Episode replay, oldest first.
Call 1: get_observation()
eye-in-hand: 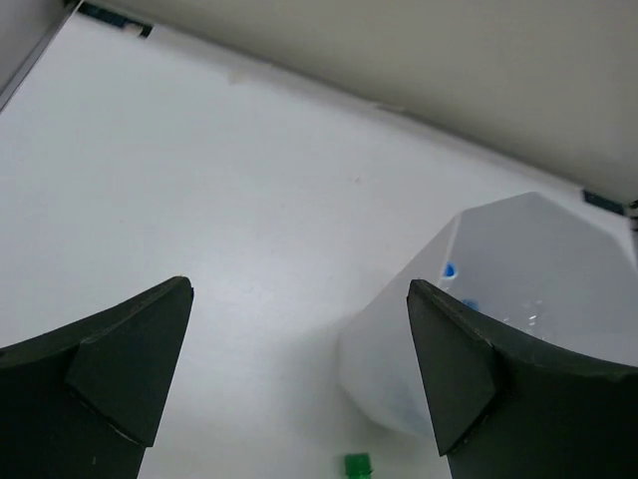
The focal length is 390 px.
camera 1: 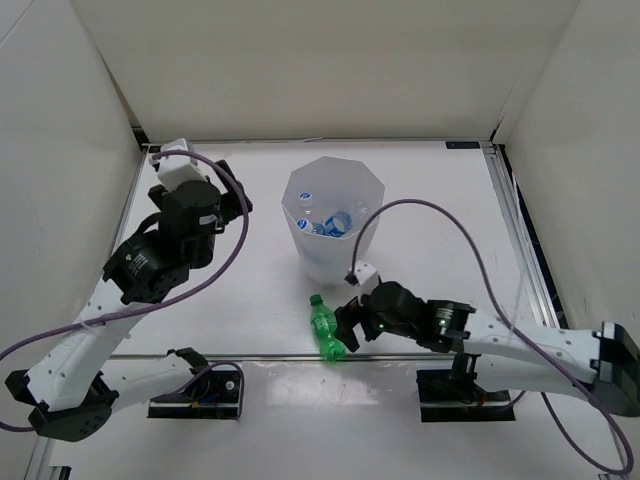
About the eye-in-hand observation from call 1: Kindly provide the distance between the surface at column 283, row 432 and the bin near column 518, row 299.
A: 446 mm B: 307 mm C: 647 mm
B
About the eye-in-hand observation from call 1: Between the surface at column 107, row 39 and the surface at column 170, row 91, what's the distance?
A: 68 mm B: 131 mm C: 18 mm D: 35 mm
B
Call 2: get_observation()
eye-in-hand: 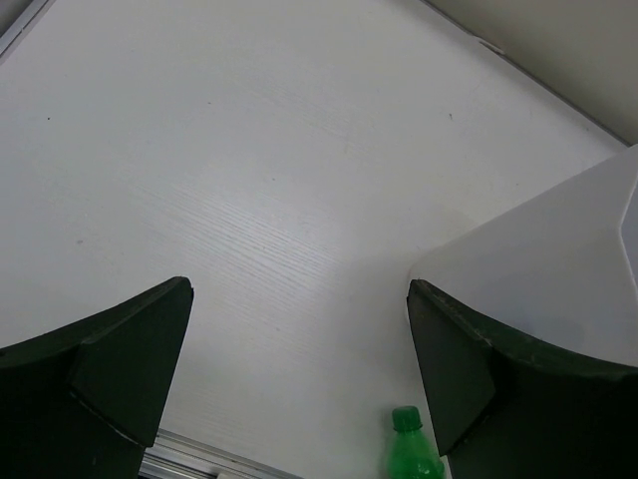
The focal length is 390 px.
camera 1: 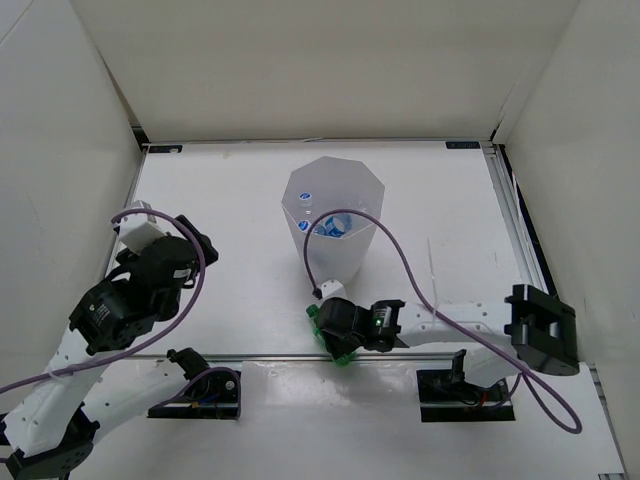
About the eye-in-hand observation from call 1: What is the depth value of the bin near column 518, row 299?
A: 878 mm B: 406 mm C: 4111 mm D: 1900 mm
B
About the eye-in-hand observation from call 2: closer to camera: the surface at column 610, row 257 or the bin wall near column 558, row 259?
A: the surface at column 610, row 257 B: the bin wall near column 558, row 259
A
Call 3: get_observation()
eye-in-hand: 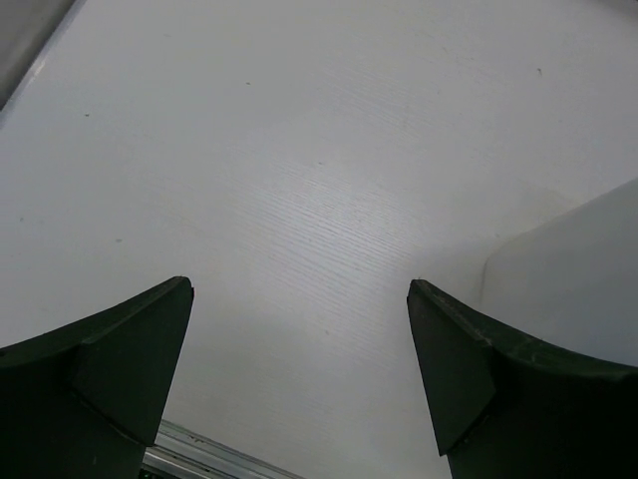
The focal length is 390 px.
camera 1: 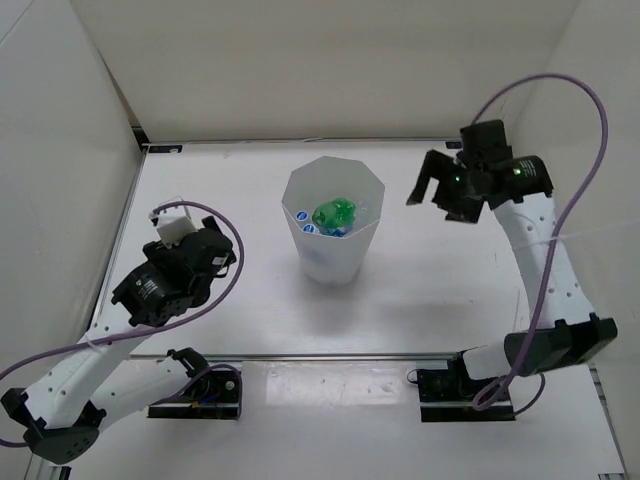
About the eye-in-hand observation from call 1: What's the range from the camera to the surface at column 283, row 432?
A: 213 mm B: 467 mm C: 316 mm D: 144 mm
B
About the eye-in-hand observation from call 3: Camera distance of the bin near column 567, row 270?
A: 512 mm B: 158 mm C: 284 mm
C
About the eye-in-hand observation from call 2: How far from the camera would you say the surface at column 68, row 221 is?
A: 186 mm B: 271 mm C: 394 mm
C
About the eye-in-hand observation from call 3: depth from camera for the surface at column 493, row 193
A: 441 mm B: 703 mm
A
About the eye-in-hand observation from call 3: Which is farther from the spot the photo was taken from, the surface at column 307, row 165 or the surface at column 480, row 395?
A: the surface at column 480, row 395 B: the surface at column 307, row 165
B
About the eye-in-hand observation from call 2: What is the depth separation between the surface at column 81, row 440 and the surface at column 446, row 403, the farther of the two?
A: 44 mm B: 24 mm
B
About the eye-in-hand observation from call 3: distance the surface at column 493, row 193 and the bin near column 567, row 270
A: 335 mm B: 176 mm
B
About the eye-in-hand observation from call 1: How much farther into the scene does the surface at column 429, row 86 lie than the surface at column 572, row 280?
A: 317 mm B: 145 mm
A
